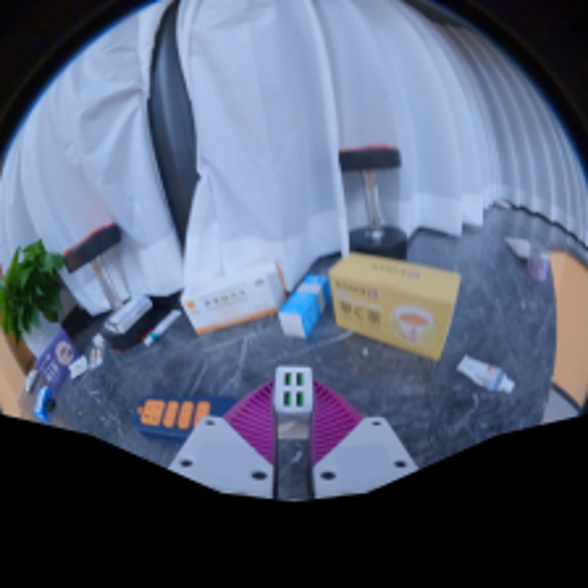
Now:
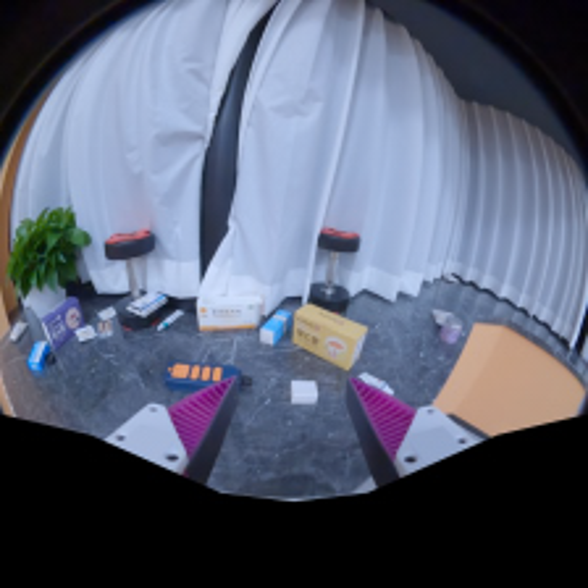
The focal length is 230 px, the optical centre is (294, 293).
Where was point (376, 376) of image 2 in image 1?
[483, 361]
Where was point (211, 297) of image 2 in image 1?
[201, 283]
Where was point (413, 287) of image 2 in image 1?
[476, 214]
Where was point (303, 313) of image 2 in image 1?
[345, 273]
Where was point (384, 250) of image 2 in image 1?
[432, 170]
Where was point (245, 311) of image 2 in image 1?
[252, 290]
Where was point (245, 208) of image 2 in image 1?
[212, 141]
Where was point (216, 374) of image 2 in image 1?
[201, 415]
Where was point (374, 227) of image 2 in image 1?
[410, 140]
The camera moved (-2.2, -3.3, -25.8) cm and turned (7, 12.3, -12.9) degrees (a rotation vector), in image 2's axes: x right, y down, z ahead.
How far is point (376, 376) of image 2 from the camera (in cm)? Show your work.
Same point in image 1: (483, 361)
Lens distortion: too large to triangulate
Depth ≈ 51.8 cm
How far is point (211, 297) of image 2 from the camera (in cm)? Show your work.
Same point in image 1: (201, 283)
Lens distortion: small
With the camera's turn undone = (201, 283) rotated by (-7, -12.3, 12.9) degrees = (140, 283)
Parallax in x = 140 − 211 = -71 px
Pixels from centre = 140 − 294 = -154 px
Depth = (focal length × move right − pixels from centre × move ahead) ÷ parallax = (230 × (-2.2) − (-154) × (-25.8)) ÷ (-71) = (-506 − 3973.2) ÷ (-71) = -4479.2 ÷ (-71) = 63.1 cm
